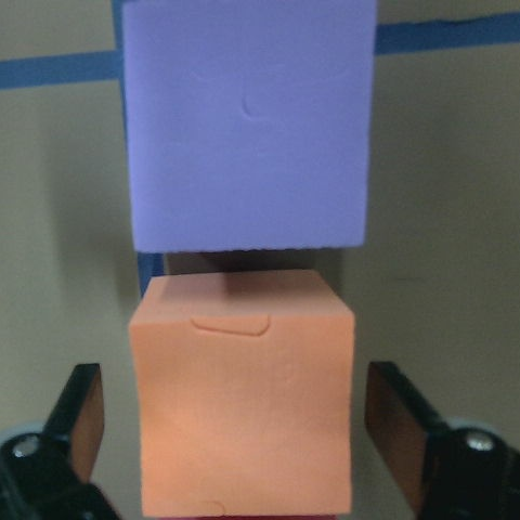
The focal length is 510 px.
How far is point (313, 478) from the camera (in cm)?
14.5
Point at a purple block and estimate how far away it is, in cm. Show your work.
Pixel: (248, 91)
Edge pixels: (128, 126), (367, 126)
Apparent size = 367 − 128 = 239 px
Physical size ≈ 5.8 cm
Depth = focal length × physical size / apparent size = 510 × 5.8 / 239 = 12.4 cm
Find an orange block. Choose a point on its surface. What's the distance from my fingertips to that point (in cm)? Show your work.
Where the fingertips would meet: pixel (234, 381), depth ≈ 15.9 cm
Orange block: pixel (244, 354), depth ≈ 13.9 cm
Forward = object depth − fingertip depth = 13.9 − 15.9 = -2.0 cm
Right of the fingertips ≈ 0.1 cm
Down from the fingertips ≈ -1.2 cm
Distance = √(forward² + right² + down²) = √((-2.0)² + 0.1² + (-1.2)²) = 2.3 cm
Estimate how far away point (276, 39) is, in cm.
11.9
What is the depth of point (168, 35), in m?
0.119
